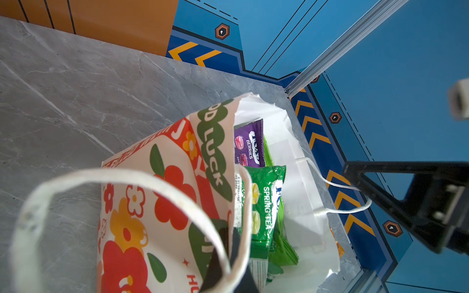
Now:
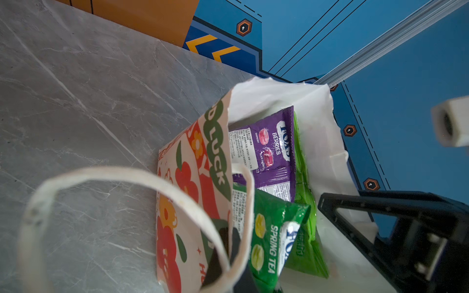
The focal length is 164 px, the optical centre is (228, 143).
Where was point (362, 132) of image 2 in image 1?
[347, 118]
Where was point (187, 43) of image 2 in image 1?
[170, 52]
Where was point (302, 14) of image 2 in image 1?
[275, 13]
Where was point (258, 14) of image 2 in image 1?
[233, 18]
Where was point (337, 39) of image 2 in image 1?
[313, 33]
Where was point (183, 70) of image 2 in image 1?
[168, 77]
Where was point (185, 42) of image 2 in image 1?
[167, 51]
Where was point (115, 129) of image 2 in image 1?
[106, 140]
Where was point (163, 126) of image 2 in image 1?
[153, 132]
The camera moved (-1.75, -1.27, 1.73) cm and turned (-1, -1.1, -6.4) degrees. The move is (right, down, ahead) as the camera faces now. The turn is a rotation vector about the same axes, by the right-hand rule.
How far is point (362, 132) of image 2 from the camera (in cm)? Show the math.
In image 1: (347, 118)
Lens distortion: small
Without the rotation = (347, 118) rotated by (1, 1.1, 6.4) degrees = (354, 129)
Disparity in x = 354 - 362 = -8 px, too small to triangulate
Estimated depth ~ 60.8 cm
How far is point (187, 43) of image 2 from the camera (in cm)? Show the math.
In image 1: (170, 52)
Lens distortion: small, but non-square pixels can throw off triangulation
Estimated depth ~ 47.1 cm
